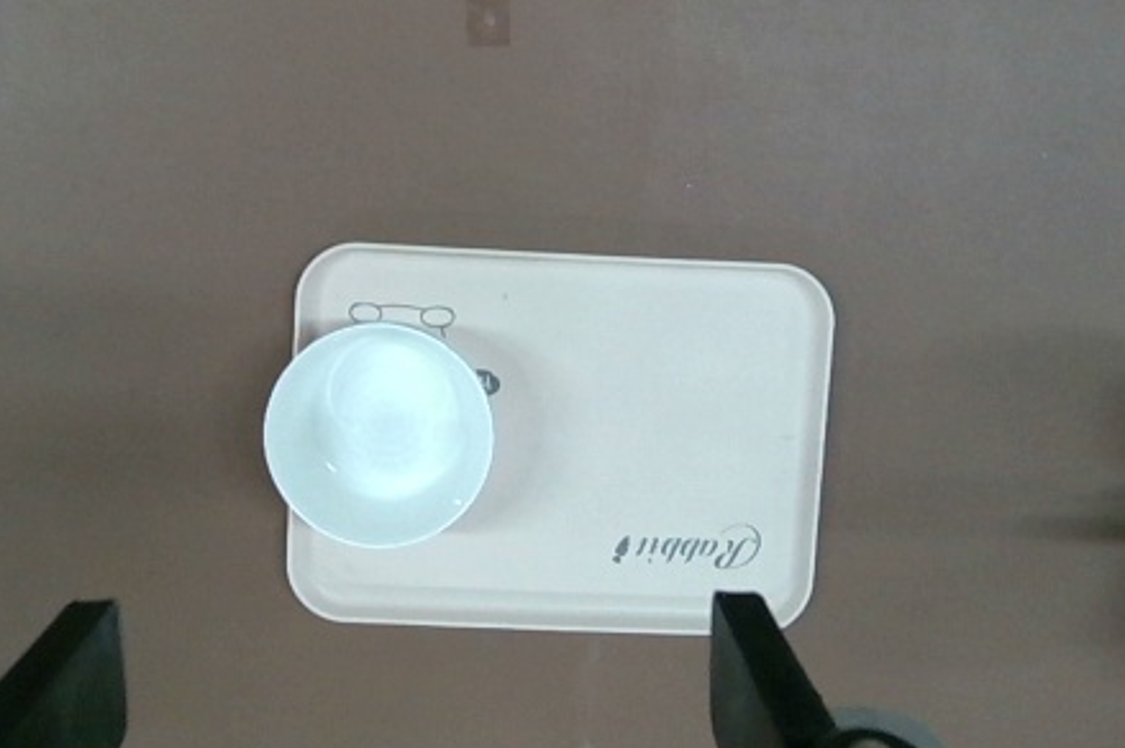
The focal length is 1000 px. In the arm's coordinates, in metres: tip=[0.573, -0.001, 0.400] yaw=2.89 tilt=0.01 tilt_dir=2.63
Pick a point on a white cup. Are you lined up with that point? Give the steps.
White cup: pixel (377, 413)
Going straight down, the gripper lands at: (460, 284)
Offset right in the picture ≈ -0.047 m
Offset up in the picture ≈ -0.069 m
Picture right, in the arm's axes = (cos(yaw), sin(yaw)) = (cos(2.89), sin(2.89)) = (-0.969, 0.249)
Picture up, in the arm's axes = (-sin(yaw), cos(yaw)) = (-0.249, -0.969)
Move = offset right · picture right + offset up · picture up = -0.047 · (-0.969, 0.249) + (-0.069) · (-0.249, -0.969) = (0.063, 0.055) m
New position = tip + move = (0.573, -0.001) + (0.063, 0.055) = (0.636, 0.054) m
Distance to move = √(0.063² + 0.055²) = 0.084 m
Lined up (within 0.02 m)? 0.084 ≥ 0.02, so no
